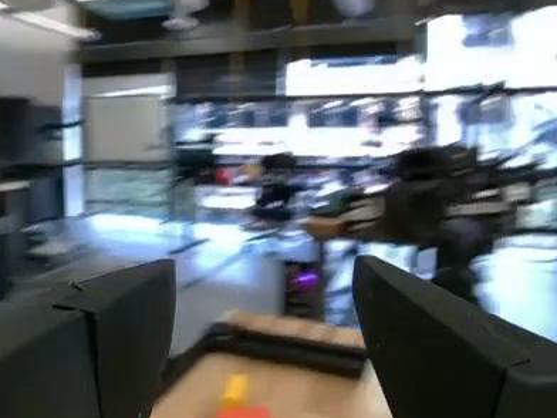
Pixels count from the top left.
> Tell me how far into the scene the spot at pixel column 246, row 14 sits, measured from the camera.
approximately 4724 millimetres
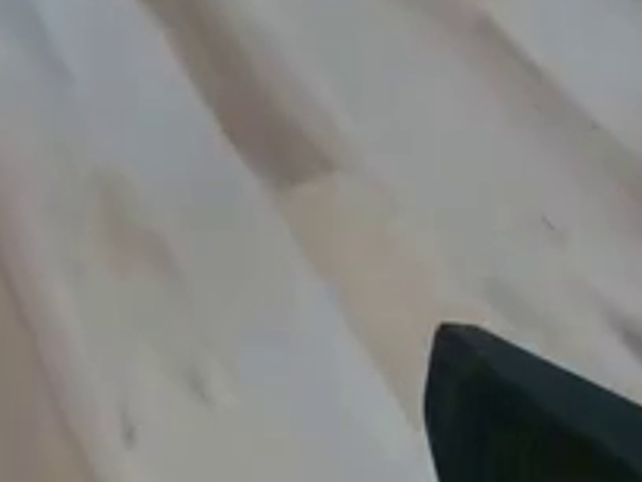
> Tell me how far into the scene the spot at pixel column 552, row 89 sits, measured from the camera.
approximately 438 millimetres
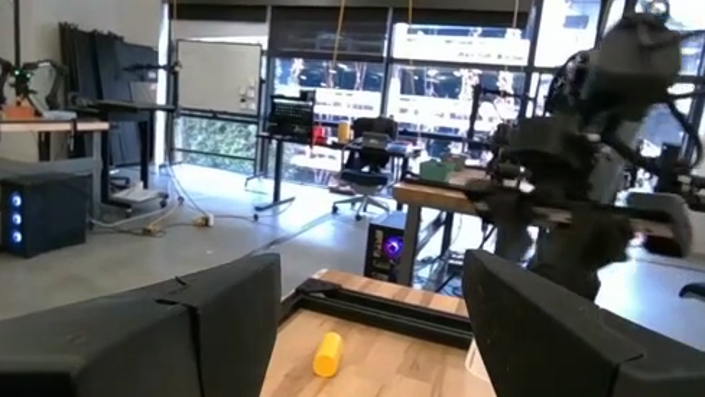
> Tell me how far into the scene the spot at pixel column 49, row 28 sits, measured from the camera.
approximately 3895 millimetres
